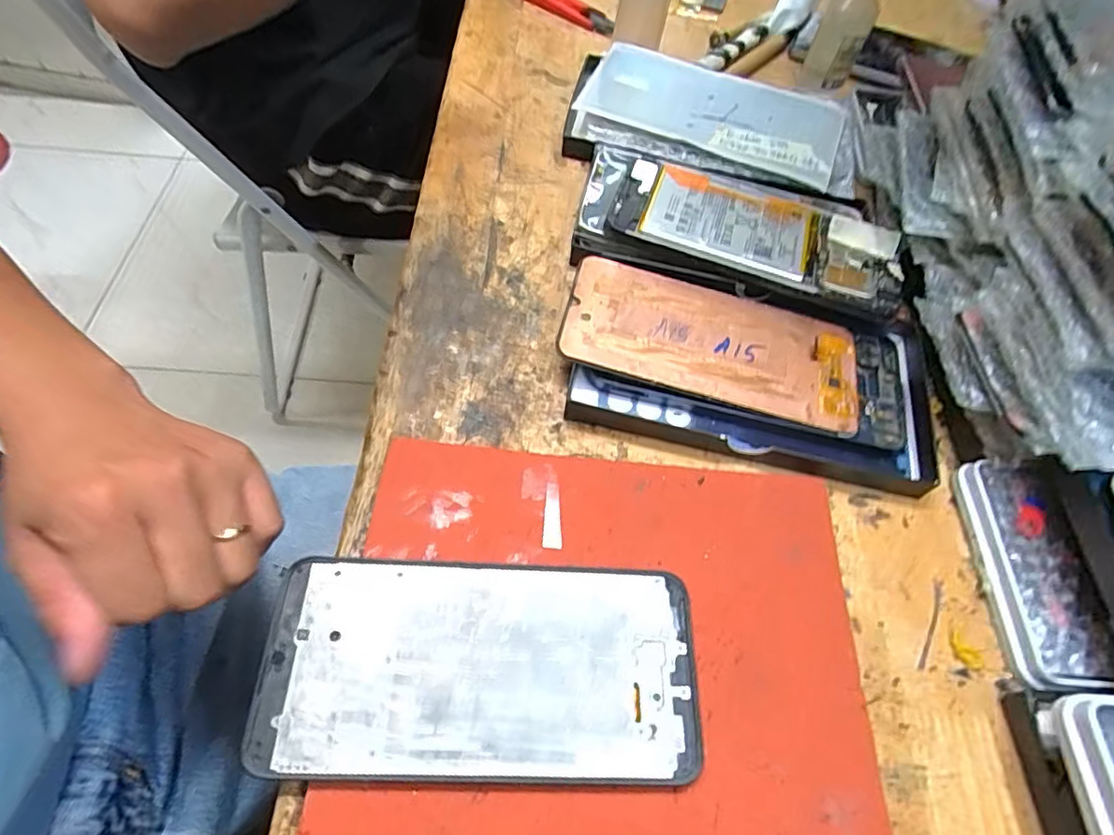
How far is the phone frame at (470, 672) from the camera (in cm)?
22.6
